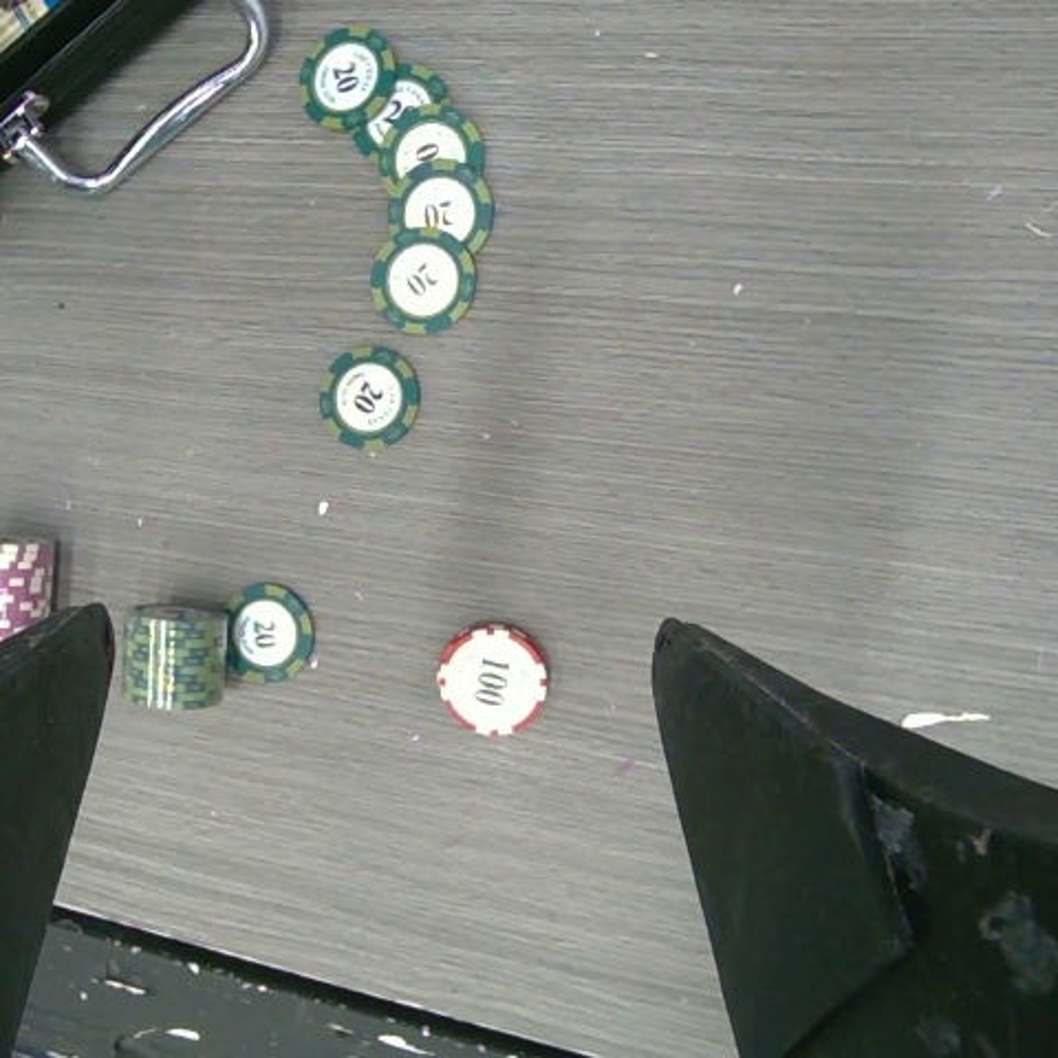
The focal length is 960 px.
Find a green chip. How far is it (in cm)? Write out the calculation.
Pixel: (424, 281)
Edges: (371, 282), (477, 282)
Span in pixels = 477 - 371 = 106 px
Real span: about 4.1 cm
Distance = focal length * real span / span in pixels = 960 * 4.1 / 106 = 37.1 cm
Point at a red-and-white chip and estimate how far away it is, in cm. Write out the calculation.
Pixel: (494, 673)
Edges: (454, 638), (534, 718)
Span in pixels = sqrt((534 - 454)^2 + (718 - 638)^2) = 113 px
Real span: about 4.1 cm
Distance = focal length * real span / span in pixels = 960 * 4.1 / 113 = 34.8 cm
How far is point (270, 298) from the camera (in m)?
0.382
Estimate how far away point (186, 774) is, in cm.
39.8
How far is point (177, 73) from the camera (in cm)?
38.9
